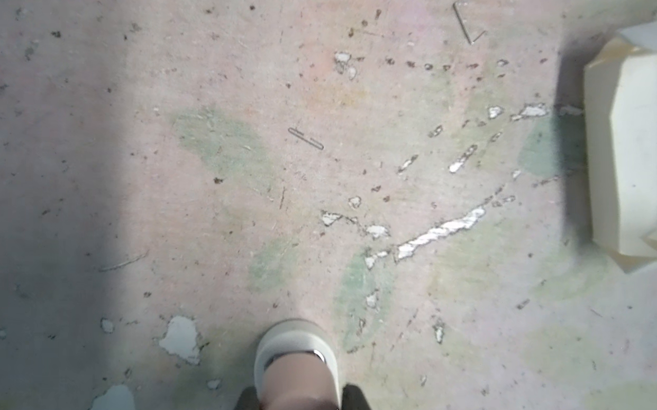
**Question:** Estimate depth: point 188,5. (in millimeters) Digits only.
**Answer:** 100

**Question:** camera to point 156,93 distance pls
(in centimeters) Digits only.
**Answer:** 10.3

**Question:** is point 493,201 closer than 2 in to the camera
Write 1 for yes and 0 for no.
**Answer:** 0

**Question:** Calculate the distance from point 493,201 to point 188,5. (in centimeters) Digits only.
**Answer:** 11.2

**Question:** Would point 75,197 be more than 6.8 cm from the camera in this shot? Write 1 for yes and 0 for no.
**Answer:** 1

